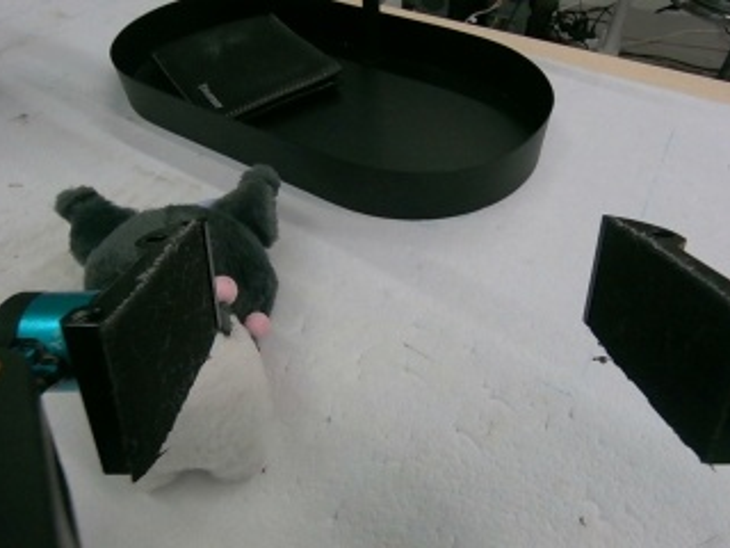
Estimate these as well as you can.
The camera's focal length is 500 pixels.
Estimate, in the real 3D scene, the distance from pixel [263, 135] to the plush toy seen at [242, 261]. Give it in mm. 104 millimeters
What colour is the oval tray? Black
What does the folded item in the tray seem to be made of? It seems to be made of leather.
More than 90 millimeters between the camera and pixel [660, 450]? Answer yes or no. yes
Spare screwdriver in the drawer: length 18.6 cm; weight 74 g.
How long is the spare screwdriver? 18.6 cm
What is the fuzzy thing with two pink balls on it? It is a plush toy.
